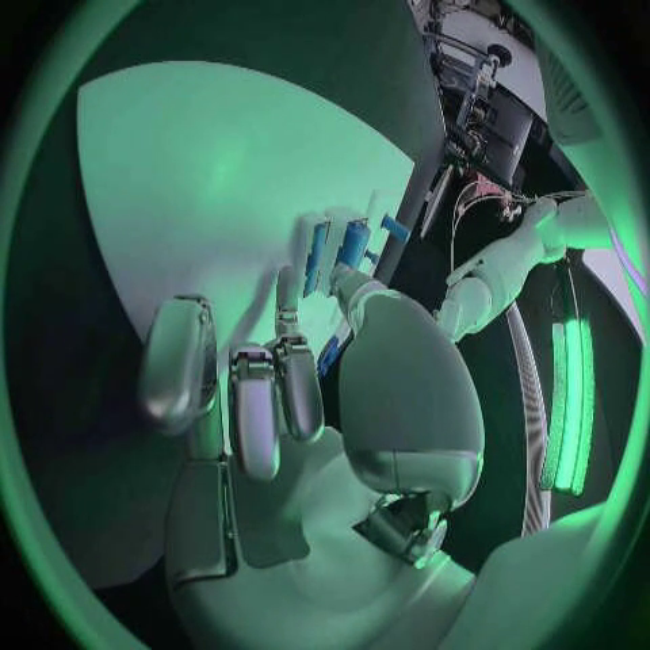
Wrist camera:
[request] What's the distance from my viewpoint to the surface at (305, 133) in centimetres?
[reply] roughly 8.3 centimeters
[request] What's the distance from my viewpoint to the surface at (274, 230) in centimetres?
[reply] roughly 10.7 centimeters
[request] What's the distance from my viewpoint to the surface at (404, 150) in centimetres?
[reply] roughly 19.4 centimeters
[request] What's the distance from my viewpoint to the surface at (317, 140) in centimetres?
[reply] roughly 9.2 centimeters
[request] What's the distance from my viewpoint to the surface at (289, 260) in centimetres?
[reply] roughly 13.3 centimeters
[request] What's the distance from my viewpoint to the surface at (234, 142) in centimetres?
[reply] roughly 5.9 centimeters
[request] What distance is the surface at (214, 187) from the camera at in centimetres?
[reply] roughly 6.4 centimeters
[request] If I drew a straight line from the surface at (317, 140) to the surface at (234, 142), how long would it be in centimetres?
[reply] roughly 5.6 centimeters
